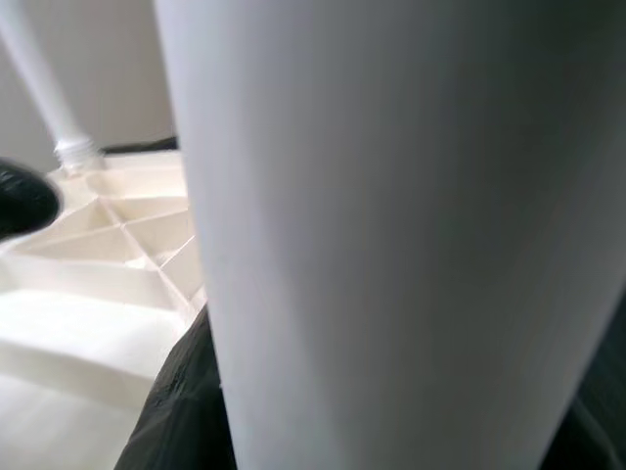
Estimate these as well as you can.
**I want to know how far the point at [532, 63] is from the camera.**
3.9 cm

**I want to know how far the point at [139, 232] is from the camera.**
29.5 cm

**I want to know how far the point at [332, 241] is from the camera.**
4.6 cm

**I want to know how far the point at [218, 33] is from the camera.**
4.4 cm

**I want to know how far the point at [478, 424] is from the camera.**
5.7 cm

**I want to know how far the point at [360, 73] is from the camera.**
3.9 cm

